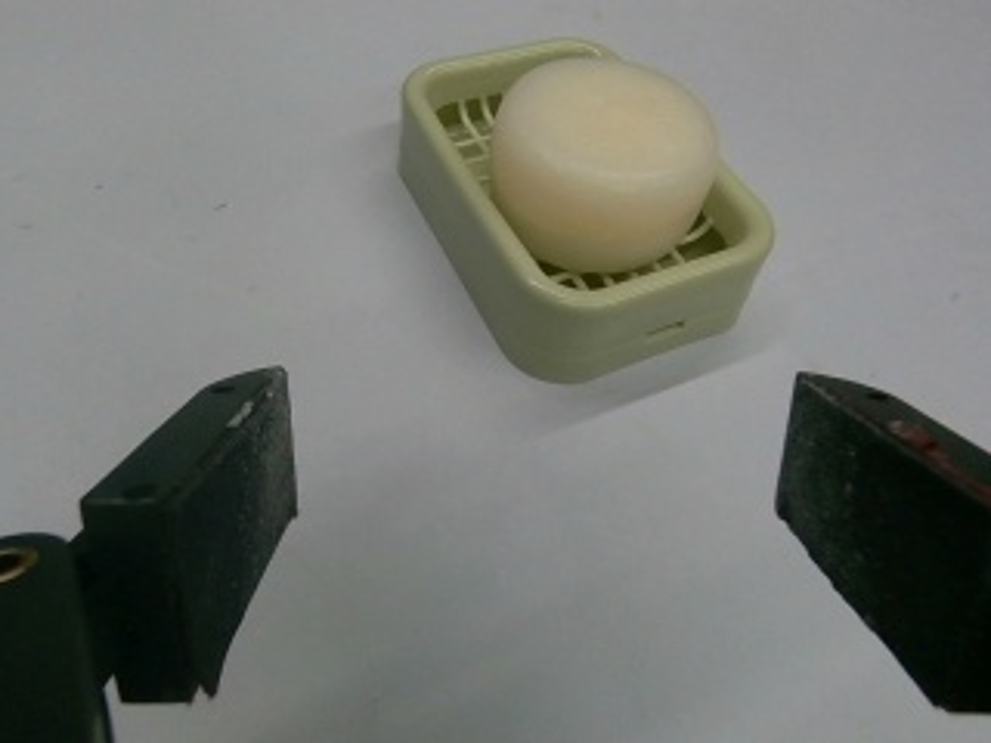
Measured from the camera, the green soap dish is seven inches away.
As far as I can tell, the round soap is seven inches from the camera.
